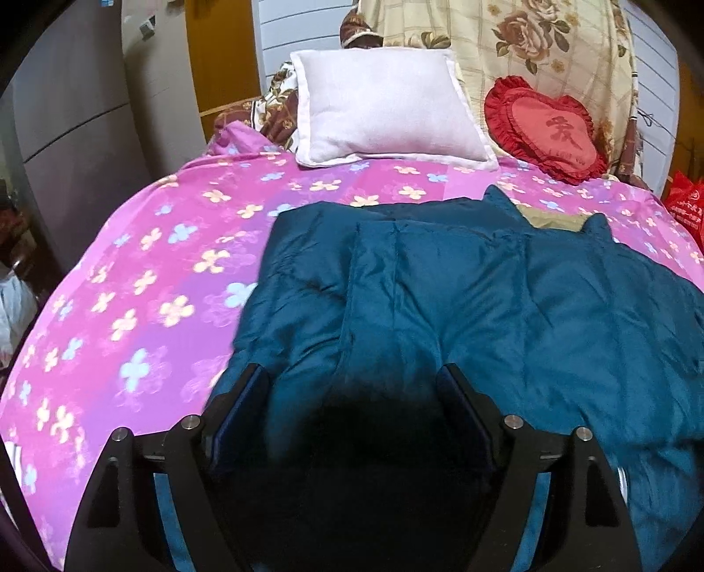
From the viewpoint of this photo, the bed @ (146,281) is 25 cm away.
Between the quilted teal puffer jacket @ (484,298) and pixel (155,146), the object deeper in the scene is pixel (155,146).
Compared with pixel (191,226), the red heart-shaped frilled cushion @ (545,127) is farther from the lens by 19 cm.
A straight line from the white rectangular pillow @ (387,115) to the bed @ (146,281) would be 49 cm long.
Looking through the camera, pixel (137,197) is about 36 cm away.
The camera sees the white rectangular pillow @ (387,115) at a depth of 43 cm.
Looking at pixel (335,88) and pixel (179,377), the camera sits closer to pixel (179,377).
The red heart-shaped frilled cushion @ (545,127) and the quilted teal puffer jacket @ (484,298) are 78 cm apart.
